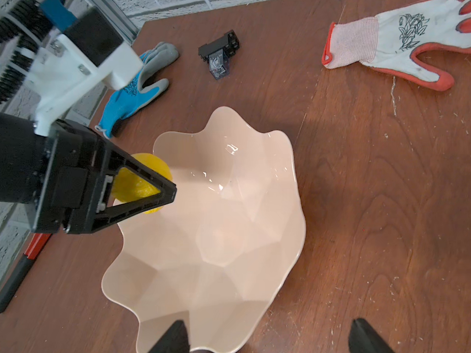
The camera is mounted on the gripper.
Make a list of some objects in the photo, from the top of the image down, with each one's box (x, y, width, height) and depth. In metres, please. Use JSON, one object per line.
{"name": "black plastic part", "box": [64, 7, 59, 59], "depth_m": 0.185}
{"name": "black plastic part", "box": [198, 30, 42, 32], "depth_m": 0.420}
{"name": "blue and gray glove", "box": [96, 42, 83, 96], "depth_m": 0.494}
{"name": "black plastic part", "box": [27, 120, 150, 114], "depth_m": 0.176}

